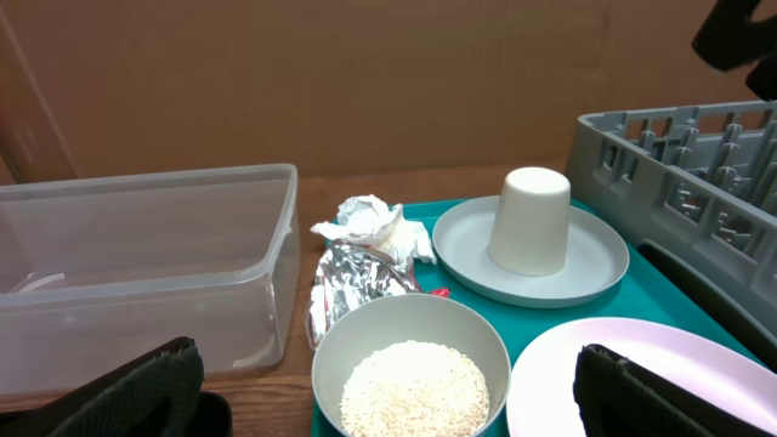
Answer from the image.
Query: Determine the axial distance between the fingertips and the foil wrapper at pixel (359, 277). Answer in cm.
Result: The foil wrapper at pixel (359, 277) is 19.9 centimeters ahead.
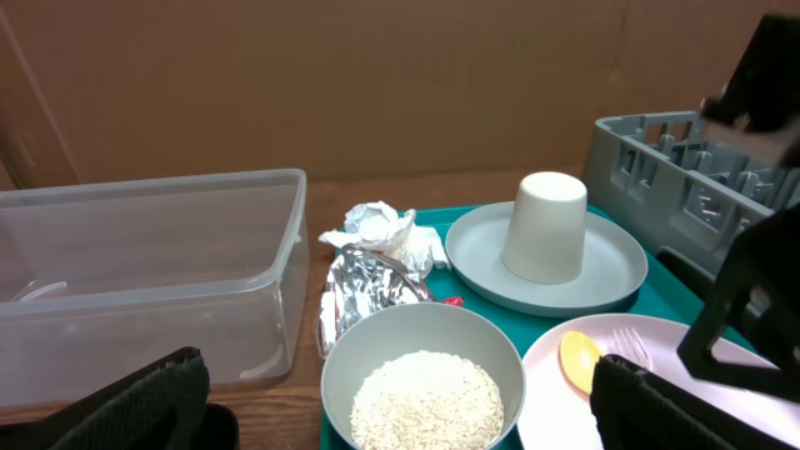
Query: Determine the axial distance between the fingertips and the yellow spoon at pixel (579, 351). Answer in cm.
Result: The yellow spoon at pixel (579, 351) is 14.8 centimeters ahead.
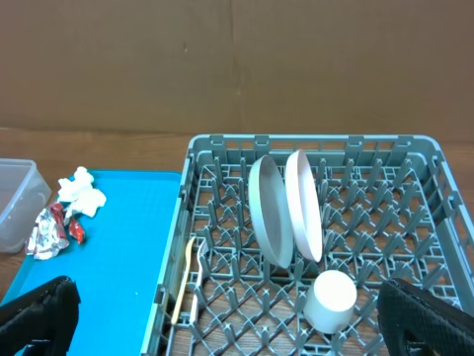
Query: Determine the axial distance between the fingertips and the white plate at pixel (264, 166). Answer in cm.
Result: The white plate at pixel (264, 166) is 40.6 centimeters ahead.
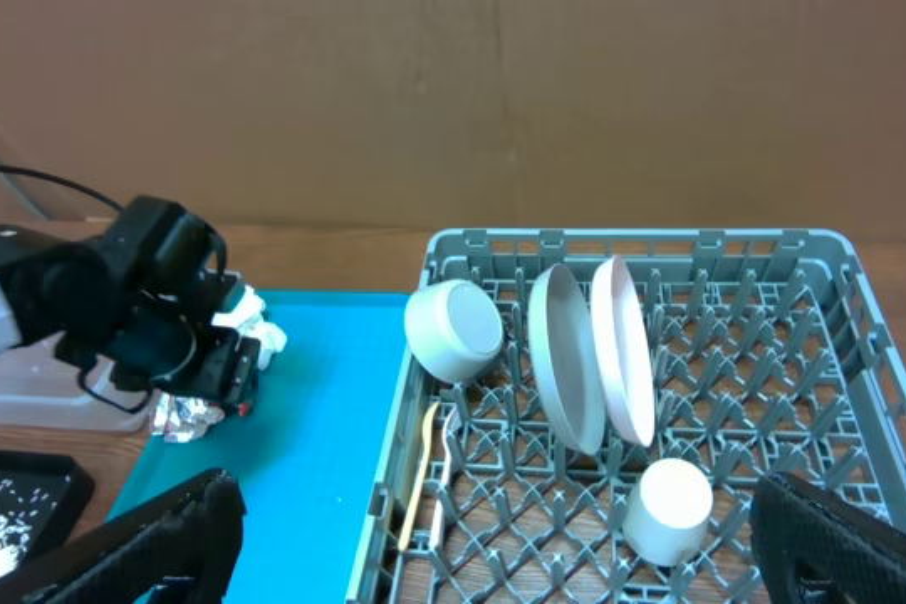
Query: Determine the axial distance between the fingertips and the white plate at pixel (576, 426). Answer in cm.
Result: The white plate at pixel (576, 426) is 32.8 centimeters ahead.
